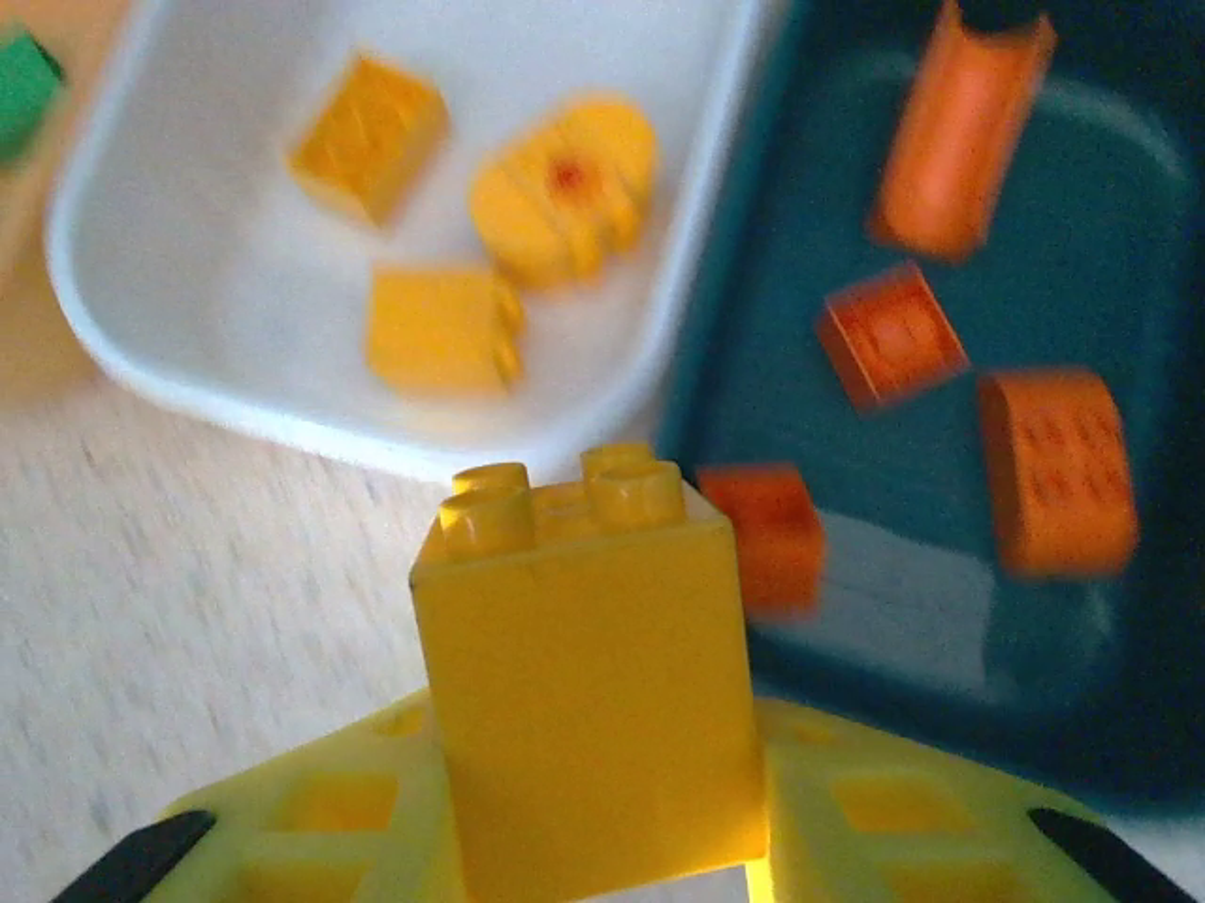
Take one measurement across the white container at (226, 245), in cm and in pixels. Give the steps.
Real span ≈ 16.5 cm
Opposite edges: (48, 240), (701, 240)
Apparent span = 701 - 48 = 653 px
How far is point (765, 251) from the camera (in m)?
0.245
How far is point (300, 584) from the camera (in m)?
0.235
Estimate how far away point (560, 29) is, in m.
0.264
